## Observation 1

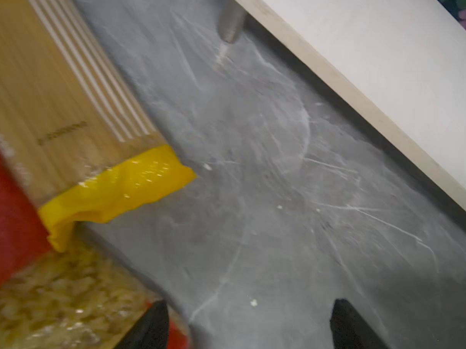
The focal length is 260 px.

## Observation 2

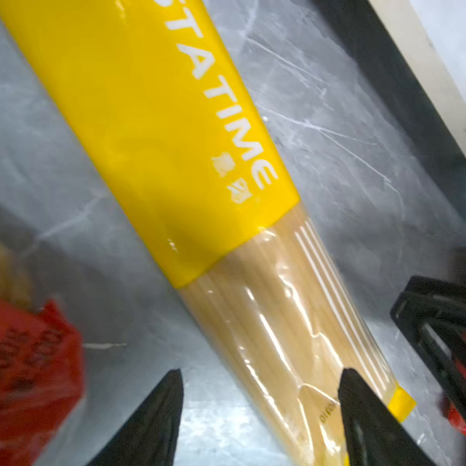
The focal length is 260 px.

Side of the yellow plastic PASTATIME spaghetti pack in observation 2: left.
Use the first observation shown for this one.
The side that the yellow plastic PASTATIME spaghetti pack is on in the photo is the left.
